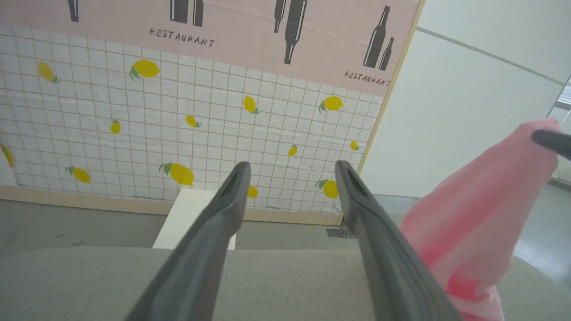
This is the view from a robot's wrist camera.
measured depth of the lemon-print wall located at x=133, y=125 - 67.5 cm.
distance from the point at x=264, y=220 to the lemon-print wall located at x=133, y=125 - 59.6 cm.
measured depth of the point at x=302, y=89 - 70.6 cm.
estimated depth of the point at x=348, y=194 - 8.5 cm.
the point at x=264, y=220 depth from viewpoint - 92.3 cm.
